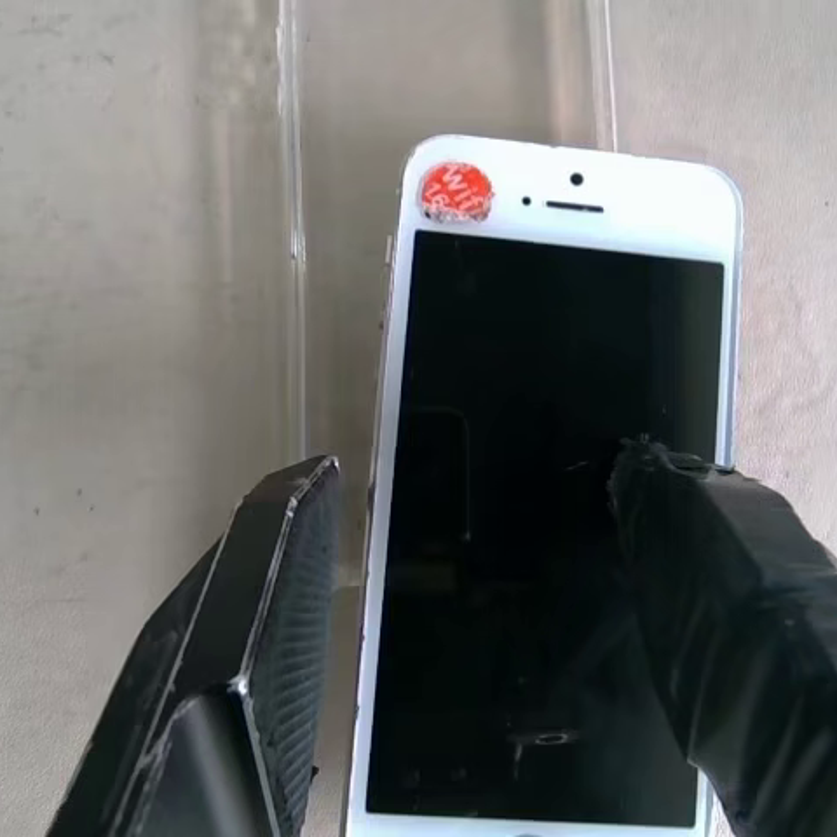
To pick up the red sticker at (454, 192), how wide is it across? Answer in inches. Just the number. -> 0.4
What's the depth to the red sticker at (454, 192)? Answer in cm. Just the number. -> 10.4
